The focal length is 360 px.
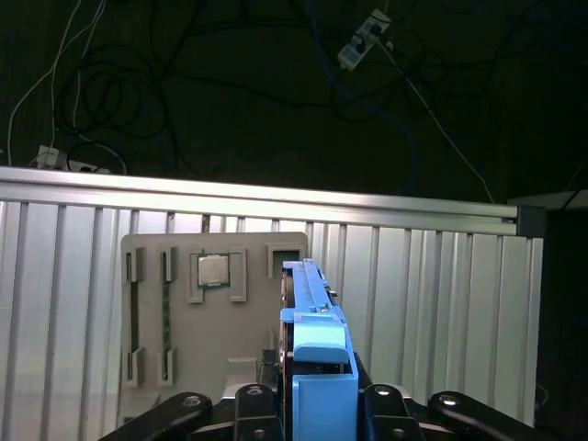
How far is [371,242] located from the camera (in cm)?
43.7

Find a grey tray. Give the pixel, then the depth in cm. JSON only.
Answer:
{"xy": [216, 313], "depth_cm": 40.6}

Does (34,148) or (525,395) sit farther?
(34,148)

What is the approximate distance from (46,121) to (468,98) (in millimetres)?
1500

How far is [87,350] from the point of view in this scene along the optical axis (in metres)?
0.40

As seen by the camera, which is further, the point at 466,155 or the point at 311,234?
the point at 466,155

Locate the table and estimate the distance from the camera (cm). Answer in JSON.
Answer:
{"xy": [441, 304], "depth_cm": 44.3}

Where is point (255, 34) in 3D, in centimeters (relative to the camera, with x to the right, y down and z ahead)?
(-13.5, -67.3, 127.1)

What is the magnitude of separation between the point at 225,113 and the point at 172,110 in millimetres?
182

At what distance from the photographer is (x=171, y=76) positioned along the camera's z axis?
1.25 meters

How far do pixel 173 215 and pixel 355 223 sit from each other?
0.21m

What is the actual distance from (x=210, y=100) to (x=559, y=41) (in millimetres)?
1350

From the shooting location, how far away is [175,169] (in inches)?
48.98

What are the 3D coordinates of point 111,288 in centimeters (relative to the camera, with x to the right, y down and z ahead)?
(-20.5, 7.0, 40.6)

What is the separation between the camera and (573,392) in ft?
4.40

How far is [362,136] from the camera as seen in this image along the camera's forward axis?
131.7 centimetres

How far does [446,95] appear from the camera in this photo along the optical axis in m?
1.35

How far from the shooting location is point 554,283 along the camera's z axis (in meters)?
1.34
